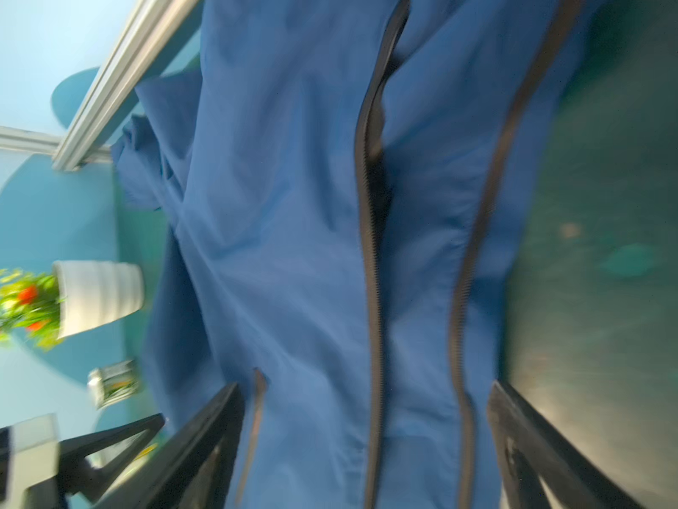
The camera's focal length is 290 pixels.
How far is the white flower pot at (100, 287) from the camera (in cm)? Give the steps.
Real size ≈ 11.1 cm
Opposite edges: (96, 261), (103, 324)
Size in pixels = √((103 − 96)² + (324 − 261)²) = 63 px
Distance from the camera = focal length × real size / size in pixels = 290 × 11.1 / 63 = 51.1 cm
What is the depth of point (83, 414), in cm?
64.2
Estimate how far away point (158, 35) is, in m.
0.329
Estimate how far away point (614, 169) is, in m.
0.144
